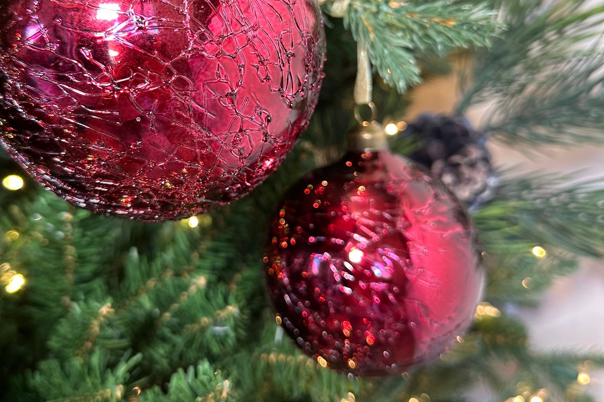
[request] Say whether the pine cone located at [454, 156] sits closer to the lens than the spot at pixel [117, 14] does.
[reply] No
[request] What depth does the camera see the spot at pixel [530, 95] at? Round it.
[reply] Around 0.37 m
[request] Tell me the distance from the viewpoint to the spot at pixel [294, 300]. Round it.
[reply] Around 0.26 m
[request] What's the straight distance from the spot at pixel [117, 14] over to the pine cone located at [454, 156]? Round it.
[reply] Around 0.21 m
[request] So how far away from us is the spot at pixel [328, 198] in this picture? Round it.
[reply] Around 0.25 m
